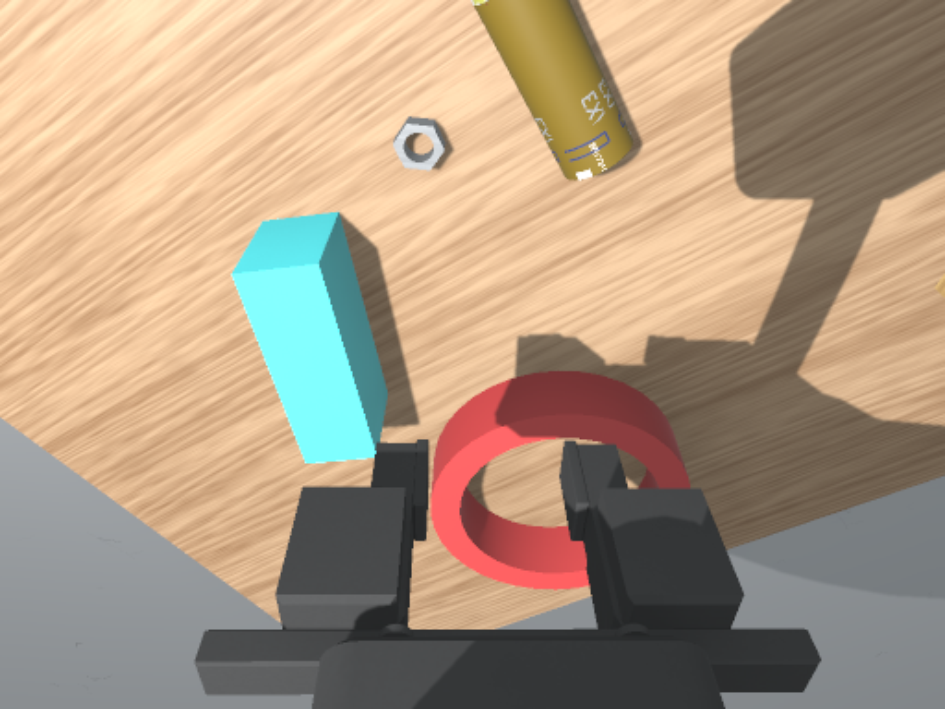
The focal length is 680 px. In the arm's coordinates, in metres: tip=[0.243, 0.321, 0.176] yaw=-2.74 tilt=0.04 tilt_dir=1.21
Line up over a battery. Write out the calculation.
Battery: at (560, 82)
Going straight down, the gripper lands at: (490, 245)
Offset right in the picture ≈ 0.014 m
Offset up in the picture ≈ 0.057 m
Picture right, in the arm's axes = (cos(yaw), sin(yaw)) = (cos(-2.74), sin(-2.74)) = (-0.920, -0.391)
Picture up, in the arm's axes = (-sin(yaw), cos(yaw)) = (0.391, -0.920)
Move = offset right · picture right + offset up · picture up = 0.014 · (-0.920, -0.391) + 0.057 · (0.391, -0.920) = (0.009, -0.058) m
New position = tip + move = (0.243, 0.321) + (0.009, -0.058) = (0.252, 0.263) m
Distance to move = √(0.009² + (-0.058)²) = 0.059 m
Lined up already (within 0.02 m)? 0.059 ≥ 0.02, so no
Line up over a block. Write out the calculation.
Block: at (314, 335)
Going straight down, the gripper lands at: (490, 245)
Offset right in the picture ≈ -0.052 m
Offset up in the picture ≈ -0.014 m
Picture right, in the arm's axes = (cos(yaw), sin(yaw)) = (cos(-2.74), sin(-2.74)) = (-0.920, -0.391)
Picture up, in the arm's axes = (-sin(yaw), cos(yaw)) = (0.391, -0.920)
Move = offset right · picture right + offset up · picture up = -0.052 · (-0.920, -0.391) + (-0.014) · (0.391, -0.920) = (0.042, 0.033) m
New position = tip + move = (0.243, 0.321) + (0.042, 0.033) = (0.285, 0.354) m
Distance to move = √(0.042² + 0.033²) = 0.053 m
Lined up already (within 0.02 m)? 0.053 ≥ 0.02, so no
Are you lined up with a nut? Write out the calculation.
Nut: at (412, 157)
Going straight down, the gripper lands at: (490, 245)
Offset right in the picture ≈ -0.024 m
Offset up in the picture ≈ 0.030 m
Picture right, in the arm's axes = (cos(yaw), sin(yaw)) = (cos(-2.74), sin(-2.74)) = (-0.920, -0.391)
Picture up, in the arm's axes = (-sin(yaw), cos(yaw)) = (0.391, -0.920)
Move = offset right · picture right + offset up · picture up = -0.024 · (-0.920, -0.391) + 0.030 · (0.391, -0.920) = (0.034, -0.018) m
New position = tip + move = (0.243, 0.321) + (0.034, -0.018) = (0.277, 0.303) m
Distance to move = √(0.034² + (-0.018)²) = 0.038 m
Lined up (within 0.02 m)? 0.038 ≥ 0.02, so no
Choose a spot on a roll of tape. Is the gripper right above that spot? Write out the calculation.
Roll of tape: at (530, 420)
Going straight down, the gripper lands at: (490, 245)
Offset right in the picture ≈ 0.016 m
Offset up in the picture ≈ -0.052 m
Picture right, in the arm's axes = (cos(yaw), sin(yaw)) = (cos(-2.74), sin(-2.74)) = (-0.920, -0.391)
Picture up, in the arm's axes = (-sin(yaw), cos(yaw)) = (0.391, -0.920)
Move = offset right · picture right + offset up · picture up = 0.016 · (-0.920, -0.391) + (-0.052) · (0.391, -0.920) = (-0.035, 0.042) m
New position = tip + move = (0.243, 0.321) + (-0.035, 0.042) = (0.208, 0.363) m
Distance to move = √((-0.035)² + 0.042²) = 0.055 m
Lined up (within 0.02 m)? 0.055 ≥ 0.02, so no
